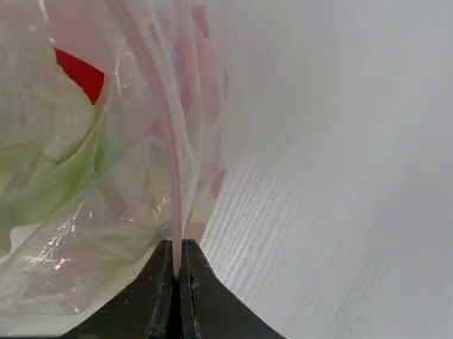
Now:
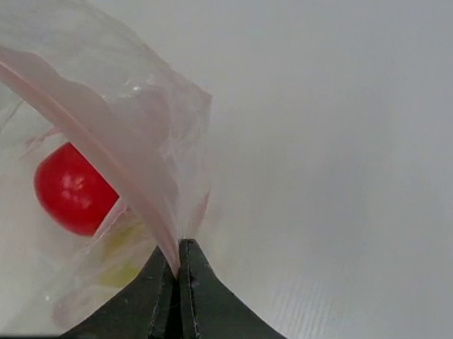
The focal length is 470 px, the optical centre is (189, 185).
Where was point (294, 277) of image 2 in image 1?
[378, 206]
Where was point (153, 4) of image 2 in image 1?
out of view
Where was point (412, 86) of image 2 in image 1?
out of view
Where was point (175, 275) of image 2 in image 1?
on the gripper
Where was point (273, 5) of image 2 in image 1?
out of view
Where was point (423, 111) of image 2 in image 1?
out of view
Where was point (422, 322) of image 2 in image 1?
out of view
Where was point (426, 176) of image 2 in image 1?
out of view
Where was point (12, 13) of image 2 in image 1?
out of view
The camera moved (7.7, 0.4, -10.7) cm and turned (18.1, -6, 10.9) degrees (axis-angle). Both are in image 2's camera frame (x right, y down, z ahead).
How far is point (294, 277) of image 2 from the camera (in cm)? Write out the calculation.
Same point in image 1: (378, 206)
Lens distortion: small
Without the rotation = (378, 206) rotated by (-18.1, 6, -10.9) degrees = (466, 320)
Shift in x = 466 − 294 = 172 px
Pixels from centre = 466 − 189 = 277 px
Depth = (focal length × move right − pixels from centre × move ahead) / shift = (470 × 7.7 − 277 × (-10.7)) / 172 = (3619 − (-2963.9)) / 172 = 6582.9 / 172 = 38.3 cm
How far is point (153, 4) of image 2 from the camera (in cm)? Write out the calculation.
Same point in image 1: out of view, so can't triangulate
Estimated depth ≈ 43.1 cm
